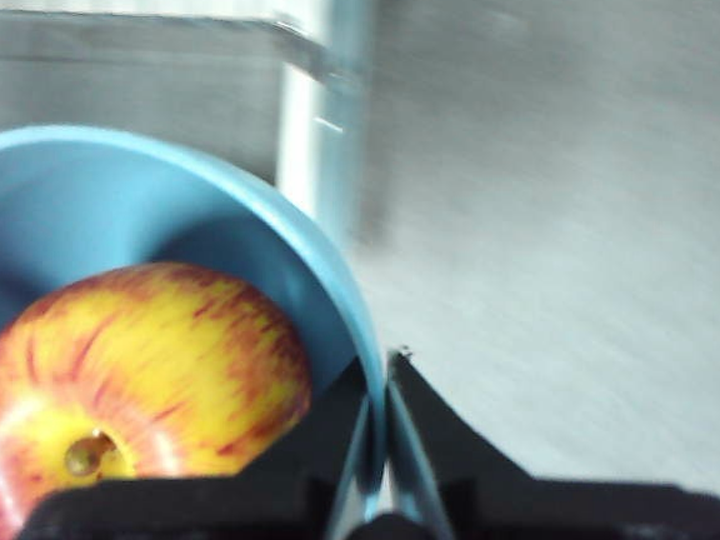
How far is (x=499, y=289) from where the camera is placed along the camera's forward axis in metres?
0.29

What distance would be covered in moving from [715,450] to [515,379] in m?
0.10

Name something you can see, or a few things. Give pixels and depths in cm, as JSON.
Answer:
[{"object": "apple", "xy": [136, 399], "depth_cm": 11.5}]

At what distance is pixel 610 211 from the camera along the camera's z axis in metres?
0.27

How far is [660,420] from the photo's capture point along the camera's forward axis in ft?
0.89

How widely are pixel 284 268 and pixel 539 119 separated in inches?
7.14

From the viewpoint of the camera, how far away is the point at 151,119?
1.094ft

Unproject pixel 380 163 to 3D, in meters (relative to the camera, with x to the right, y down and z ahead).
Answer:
(0.011, -0.057, 0.297)

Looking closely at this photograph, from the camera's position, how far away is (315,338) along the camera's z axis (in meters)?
0.15

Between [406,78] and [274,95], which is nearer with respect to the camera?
[406,78]

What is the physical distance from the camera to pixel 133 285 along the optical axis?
0.13m

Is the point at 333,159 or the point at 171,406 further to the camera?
the point at 333,159

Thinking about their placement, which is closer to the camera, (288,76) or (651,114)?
(651,114)

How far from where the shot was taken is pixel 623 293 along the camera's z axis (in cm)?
26.9

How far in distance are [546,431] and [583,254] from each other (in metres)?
0.09

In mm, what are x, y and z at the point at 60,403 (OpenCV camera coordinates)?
(-60, 27, 117)

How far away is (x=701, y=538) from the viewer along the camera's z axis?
5.2cm

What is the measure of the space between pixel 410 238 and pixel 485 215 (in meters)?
0.04
